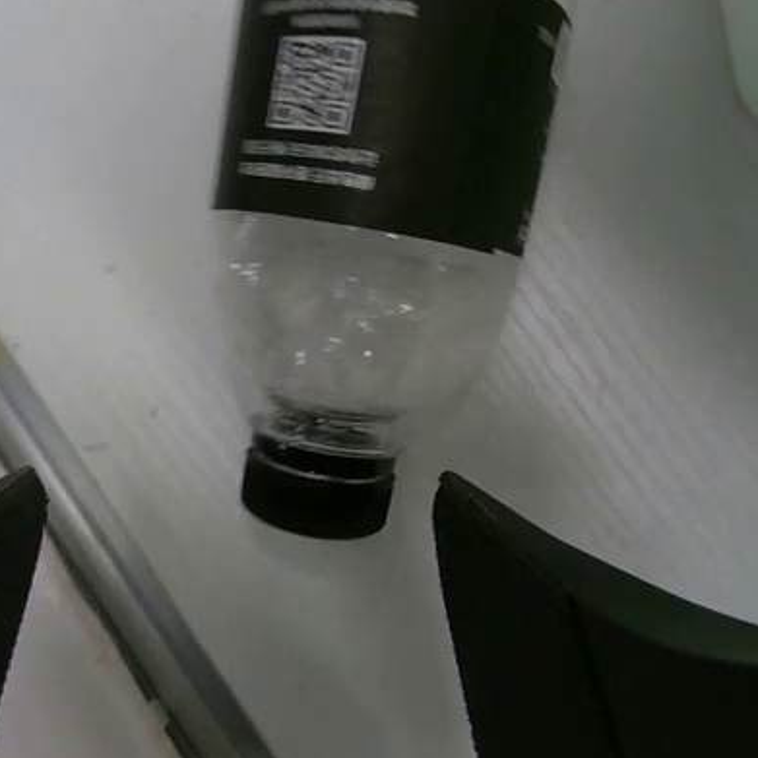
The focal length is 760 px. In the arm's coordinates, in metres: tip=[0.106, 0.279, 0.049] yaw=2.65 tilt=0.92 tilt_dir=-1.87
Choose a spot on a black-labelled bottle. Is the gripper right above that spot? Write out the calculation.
Black-labelled bottle: at (398, 61)
Spot straight below the gripper: (243, 489)
Error right in the picture ~ 0.033 m
Error up in the picture ~ 0.072 m
Picture right, in the arm's axes = (cos(yaw), sin(yaw)) = (cos(2.65), sin(2.65)) = (-0.882, 0.472)
Picture up, in the arm's axes = (-sin(yaw), cos(yaw)) = (-0.472, -0.882)
Move = error right * picture right + error up * picture up = 0.033 * (-0.882, 0.472) + 0.072 * (-0.472, -0.882) = (-0.063, -0.048) m
Goal = tip + move = (0.106, 0.279) + (-0.063, -0.048) = (0.043, 0.231) m
Length of the move = sqrt((-0.063)**2 + (-0.048)**2) = 0.079 m
Lined up (within 0.02 m)? 0.079 >= 0.02, so no
